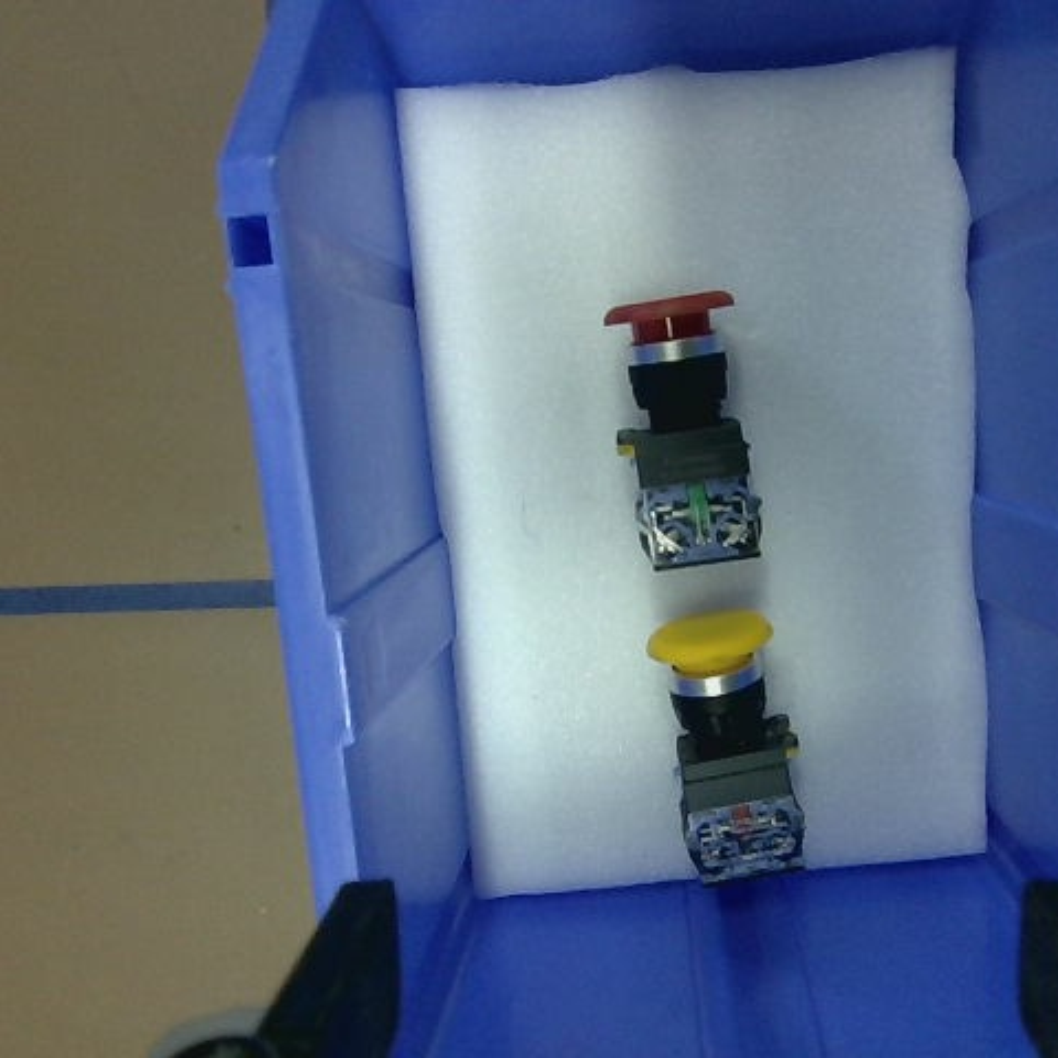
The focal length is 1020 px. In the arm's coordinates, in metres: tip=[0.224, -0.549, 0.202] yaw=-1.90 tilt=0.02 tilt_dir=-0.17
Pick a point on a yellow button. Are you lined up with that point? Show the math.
Yellow button: at (708, 644)
Spot straight below the gripper: (685, 680)
Error right in the picture ~ 0.007 m
Error up in the picture ~ 0.011 m
Picture right, in the arm's axes = (cos(yaw), sin(yaw)) = (cos(-1.90), sin(-1.90)) = (-0.323, -0.946)
Picture up, in the arm's axes = (-sin(yaw), cos(yaw)) = (0.946, -0.323)
Move = error right * picture right + error up * picture up = 0.007 * (-0.323, -0.946) + 0.011 * (0.946, -0.323) = (0.008, -0.010) m
Target = tip + move = (0.224, -0.549) + (0.008, -0.010) = (0.232, -0.559) m
Distance to move = sqrt(0.008**2 + (-0.010)**2) = 0.013 m
Lined up (within 0.02 m)? 0.013 < 0.02, so yes
